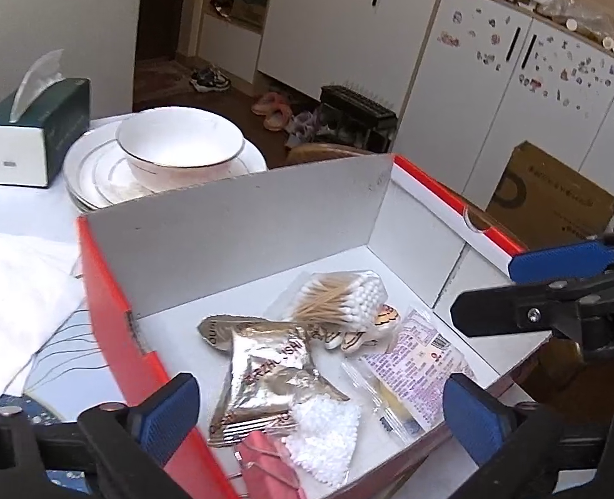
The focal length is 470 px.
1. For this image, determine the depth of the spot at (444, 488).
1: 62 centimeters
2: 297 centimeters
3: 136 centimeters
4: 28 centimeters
4
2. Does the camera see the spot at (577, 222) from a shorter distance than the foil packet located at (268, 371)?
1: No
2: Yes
1
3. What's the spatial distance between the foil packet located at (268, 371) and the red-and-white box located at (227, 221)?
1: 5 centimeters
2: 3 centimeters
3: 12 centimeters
3
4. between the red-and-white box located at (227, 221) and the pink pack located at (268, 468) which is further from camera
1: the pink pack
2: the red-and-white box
2
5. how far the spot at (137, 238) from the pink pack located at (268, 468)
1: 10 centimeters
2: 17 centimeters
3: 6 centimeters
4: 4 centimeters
2
